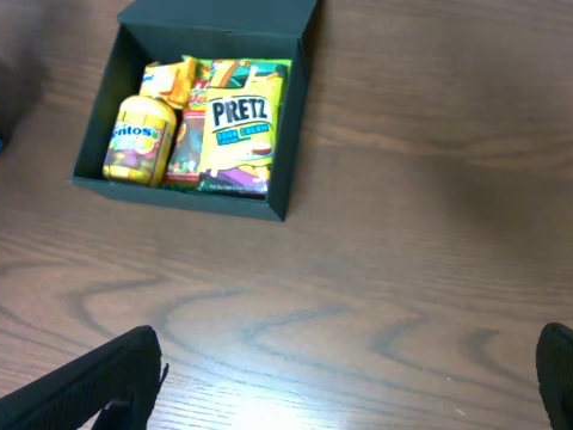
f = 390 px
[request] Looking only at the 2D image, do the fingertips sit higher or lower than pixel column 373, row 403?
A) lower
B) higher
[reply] B
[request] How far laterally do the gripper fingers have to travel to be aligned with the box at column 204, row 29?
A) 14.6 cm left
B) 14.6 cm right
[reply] A
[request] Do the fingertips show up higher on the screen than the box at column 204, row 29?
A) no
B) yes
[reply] A
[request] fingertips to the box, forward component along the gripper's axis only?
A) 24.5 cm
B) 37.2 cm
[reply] B
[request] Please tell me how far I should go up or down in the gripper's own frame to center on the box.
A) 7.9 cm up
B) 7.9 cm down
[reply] A
